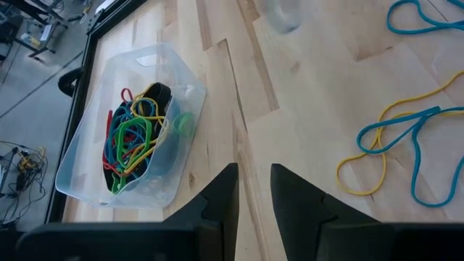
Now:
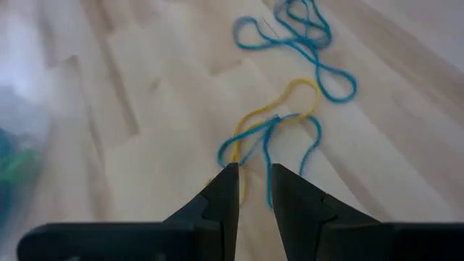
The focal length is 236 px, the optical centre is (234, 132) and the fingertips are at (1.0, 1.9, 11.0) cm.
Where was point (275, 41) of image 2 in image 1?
[442, 25]
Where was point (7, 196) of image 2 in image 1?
[177, 144]
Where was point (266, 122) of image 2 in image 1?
[420, 113]
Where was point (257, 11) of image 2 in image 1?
out of view
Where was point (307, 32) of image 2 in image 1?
out of view
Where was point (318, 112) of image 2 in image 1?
out of view
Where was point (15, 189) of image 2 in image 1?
[182, 140]
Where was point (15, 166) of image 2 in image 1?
[182, 124]
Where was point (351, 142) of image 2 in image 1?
out of view
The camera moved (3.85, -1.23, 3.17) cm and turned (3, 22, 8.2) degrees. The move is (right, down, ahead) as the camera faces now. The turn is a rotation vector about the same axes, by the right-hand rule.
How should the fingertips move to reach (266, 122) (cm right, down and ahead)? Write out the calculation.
In image 1: (420, 113)
Lens distortion: small
With the camera's turn undone = (420, 113) rotated by (-3, -22, -8.2) degrees = (300, 112)
Shift in x = 300 − 266 = 34 px
Pixels from centre = 300 − 234 = 66 px
Depth = (focal length × move right − pixels from centre × move ahead) ÷ shift = (236 × 3.85 − 66 × 3.17) ÷ 34 = (908.6 − 209.22) ÷ 34 = 699.38 ÷ 34 = 20.6 cm
Right of the camera = (x − centre x) × depth ÷ focal length = (266 − 234) × 20.6 ÷ 236 = 2.8 cm
Down from the camera = (y − centre y) × depth ÷ focal length = (122 − 132) × 20.6 ÷ 236 = -0.9 cm
From the fingertips = (right, down, depth) − fingertips = (2.8, -0.9, 20.6) − (1.0, 1.9, 11.0) = (1.8, -2.8, 9.6) cm
Would closing now pinch that exact spot? no
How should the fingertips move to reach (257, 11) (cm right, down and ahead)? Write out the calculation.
In image 1: out of view, so can't triangulate
Estimated depth ≈ 25.1 cm
Right of the camera = (x − centre x) × depth ÷ focal length = (257 − 234) × 25.1 ÷ 236 = 2.4 cm
Down from the camera = (y − centre y) × depth ÷ focal length = (11 − 132) × 25.1 ÷ 236 = -12.9 cm
From the fingertips = (right, down, depth) − fingertips = (2.4, -12.9, 25.1) − (1.0, 1.9, 11.0) = (1.4, -14.8, 14.1) cm
Would closing now pinch that exact spot? no
